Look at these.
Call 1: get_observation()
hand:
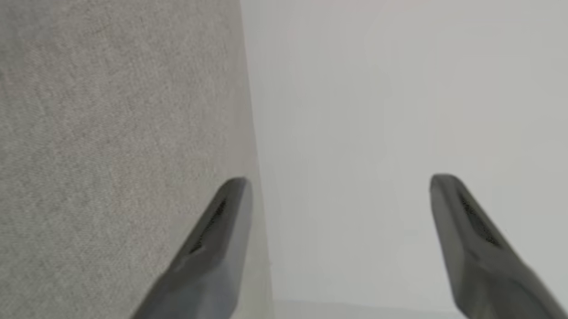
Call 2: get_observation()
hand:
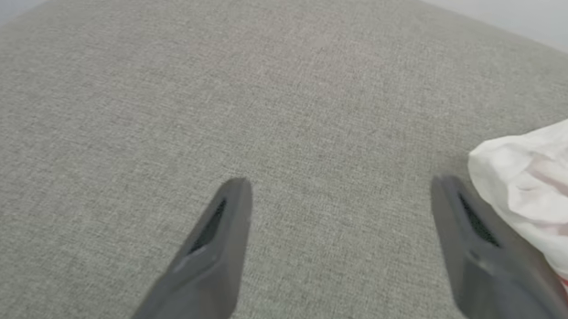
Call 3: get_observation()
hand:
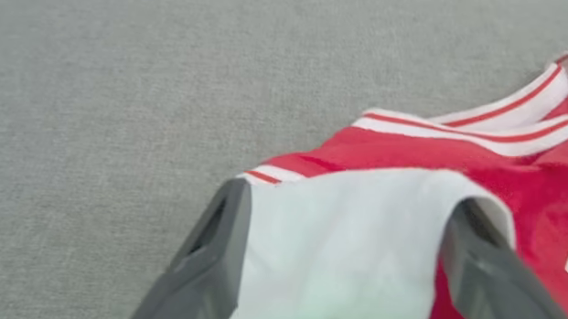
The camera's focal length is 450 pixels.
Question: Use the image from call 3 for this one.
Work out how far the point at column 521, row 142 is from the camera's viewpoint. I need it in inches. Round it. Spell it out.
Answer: nine inches

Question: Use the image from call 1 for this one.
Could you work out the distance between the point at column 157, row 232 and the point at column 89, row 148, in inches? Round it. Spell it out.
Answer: three inches

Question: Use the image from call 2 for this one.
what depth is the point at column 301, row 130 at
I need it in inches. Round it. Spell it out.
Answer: ten inches

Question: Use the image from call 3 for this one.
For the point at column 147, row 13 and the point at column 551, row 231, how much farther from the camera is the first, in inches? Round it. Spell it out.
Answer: six inches

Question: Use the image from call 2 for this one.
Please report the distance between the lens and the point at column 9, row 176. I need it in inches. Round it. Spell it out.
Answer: nine inches

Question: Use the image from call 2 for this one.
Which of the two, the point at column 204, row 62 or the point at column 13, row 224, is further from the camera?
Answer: the point at column 204, row 62

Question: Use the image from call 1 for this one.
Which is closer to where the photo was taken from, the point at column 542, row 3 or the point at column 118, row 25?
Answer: the point at column 118, row 25

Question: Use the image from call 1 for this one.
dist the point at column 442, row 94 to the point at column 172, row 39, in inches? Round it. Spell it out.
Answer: thirteen inches

